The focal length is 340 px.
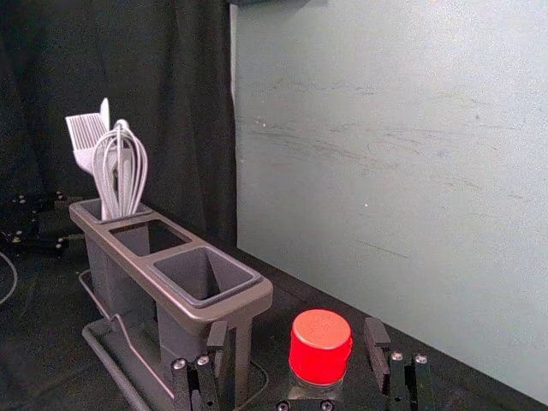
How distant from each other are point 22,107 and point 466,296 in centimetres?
98.7

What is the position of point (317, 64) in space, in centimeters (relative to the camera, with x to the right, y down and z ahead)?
(9.7, -31.5, 74.6)

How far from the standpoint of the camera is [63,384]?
32.3cm

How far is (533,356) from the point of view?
0.589m

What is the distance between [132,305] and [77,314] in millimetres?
130

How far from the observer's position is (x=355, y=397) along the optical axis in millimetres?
326

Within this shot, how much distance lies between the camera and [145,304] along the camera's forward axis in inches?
13.66

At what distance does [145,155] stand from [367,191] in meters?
0.539

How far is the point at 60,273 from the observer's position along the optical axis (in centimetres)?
49.8

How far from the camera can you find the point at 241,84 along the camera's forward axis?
3.012 feet

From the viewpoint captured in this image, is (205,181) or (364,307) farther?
(205,181)

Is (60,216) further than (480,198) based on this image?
Yes

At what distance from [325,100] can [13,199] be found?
1.972 ft

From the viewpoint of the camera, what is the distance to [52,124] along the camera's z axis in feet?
2.510

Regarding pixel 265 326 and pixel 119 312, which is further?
pixel 265 326

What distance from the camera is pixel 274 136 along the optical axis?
879 mm

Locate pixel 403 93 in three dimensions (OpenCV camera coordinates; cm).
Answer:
(24.7, -21.4, 63.7)
